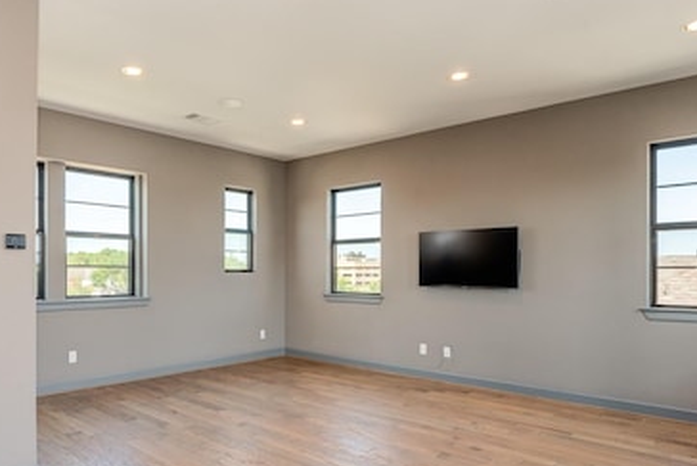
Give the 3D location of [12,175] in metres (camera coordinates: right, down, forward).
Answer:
(-1.81, -0.31, 2.55)

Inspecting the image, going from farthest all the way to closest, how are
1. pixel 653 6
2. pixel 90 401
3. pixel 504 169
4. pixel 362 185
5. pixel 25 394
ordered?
1. pixel 362 185
2. pixel 504 169
3. pixel 90 401
4. pixel 653 6
5. pixel 25 394

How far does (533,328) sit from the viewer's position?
5244 millimetres

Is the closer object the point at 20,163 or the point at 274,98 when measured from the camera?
the point at 20,163

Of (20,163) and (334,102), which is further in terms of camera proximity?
(334,102)

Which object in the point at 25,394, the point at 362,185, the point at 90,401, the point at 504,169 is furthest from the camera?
the point at 362,185

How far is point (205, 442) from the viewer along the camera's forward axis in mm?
3473

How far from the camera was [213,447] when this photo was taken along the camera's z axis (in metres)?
3.37

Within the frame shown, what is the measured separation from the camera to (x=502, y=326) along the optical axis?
5426 mm

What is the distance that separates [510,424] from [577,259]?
1723 millimetres

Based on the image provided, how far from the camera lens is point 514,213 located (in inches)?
214

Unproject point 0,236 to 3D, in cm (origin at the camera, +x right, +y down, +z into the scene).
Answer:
(-184, 2, 248)

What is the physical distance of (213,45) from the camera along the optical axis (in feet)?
11.8

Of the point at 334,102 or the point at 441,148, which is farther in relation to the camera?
the point at 441,148

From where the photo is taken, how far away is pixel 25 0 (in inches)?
105

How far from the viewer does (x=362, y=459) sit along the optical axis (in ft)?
10.8

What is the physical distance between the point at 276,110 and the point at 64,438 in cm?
345

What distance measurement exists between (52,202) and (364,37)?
132 inches

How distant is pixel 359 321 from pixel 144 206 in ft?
9.66

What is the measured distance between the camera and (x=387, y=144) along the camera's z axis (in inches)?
253

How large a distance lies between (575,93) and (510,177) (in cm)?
93

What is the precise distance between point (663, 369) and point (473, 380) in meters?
1.65

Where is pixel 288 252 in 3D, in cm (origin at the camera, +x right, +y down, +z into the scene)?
(-90, 29, 723)
